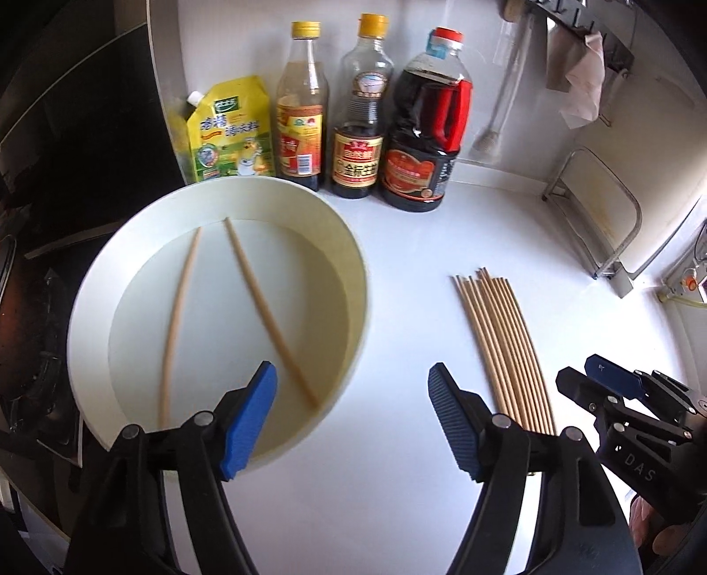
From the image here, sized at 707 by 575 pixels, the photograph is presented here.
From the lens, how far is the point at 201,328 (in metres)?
0.218

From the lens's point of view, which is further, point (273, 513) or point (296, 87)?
point (296, 87)

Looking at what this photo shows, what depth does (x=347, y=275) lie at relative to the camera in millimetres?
242

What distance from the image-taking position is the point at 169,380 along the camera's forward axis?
0.187m

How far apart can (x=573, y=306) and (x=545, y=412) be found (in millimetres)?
183

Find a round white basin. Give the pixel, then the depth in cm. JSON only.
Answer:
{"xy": [354, 248], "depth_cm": 21.6}

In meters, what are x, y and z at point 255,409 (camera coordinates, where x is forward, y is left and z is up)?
(0.087, 0.035, -0.040)

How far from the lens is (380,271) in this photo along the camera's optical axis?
301 mm

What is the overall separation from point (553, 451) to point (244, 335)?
227 mm

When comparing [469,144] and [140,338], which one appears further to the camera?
[469,144]

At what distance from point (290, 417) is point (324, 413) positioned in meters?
0.061

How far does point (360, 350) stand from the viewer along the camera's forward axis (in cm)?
16.3

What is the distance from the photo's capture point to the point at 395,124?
0.285 m

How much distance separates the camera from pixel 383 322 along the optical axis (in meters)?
0.267

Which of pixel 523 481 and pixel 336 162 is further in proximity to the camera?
pixel 336 162

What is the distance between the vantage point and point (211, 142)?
298 millimetres

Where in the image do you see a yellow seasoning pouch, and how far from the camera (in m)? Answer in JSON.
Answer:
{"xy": [230, 133], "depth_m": 0.301}

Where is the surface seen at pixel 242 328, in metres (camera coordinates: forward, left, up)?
(0.223, 0.097, -0.028)

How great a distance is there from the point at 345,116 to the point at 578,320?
1.376ft
